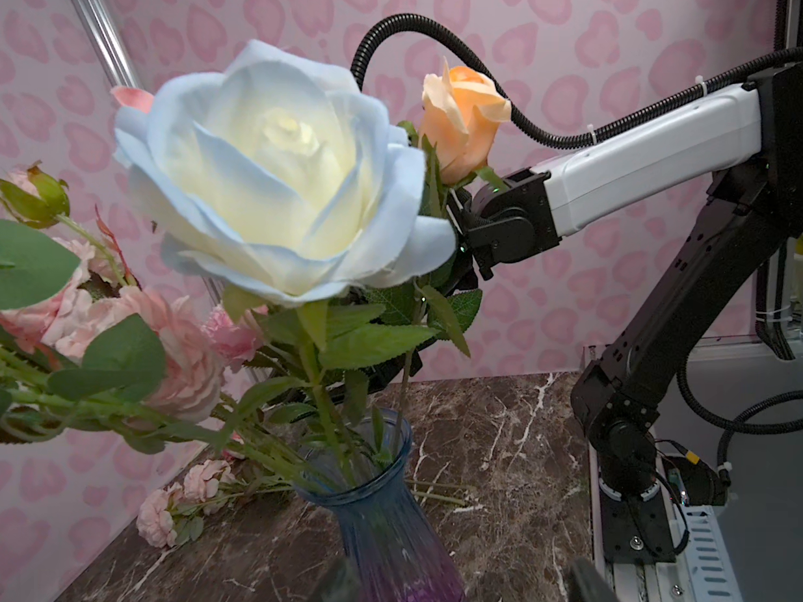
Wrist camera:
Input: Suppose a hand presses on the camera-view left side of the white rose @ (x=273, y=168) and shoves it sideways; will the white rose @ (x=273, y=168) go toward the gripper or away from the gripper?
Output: toward the gripper
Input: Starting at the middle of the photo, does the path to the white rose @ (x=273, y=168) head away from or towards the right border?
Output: away from
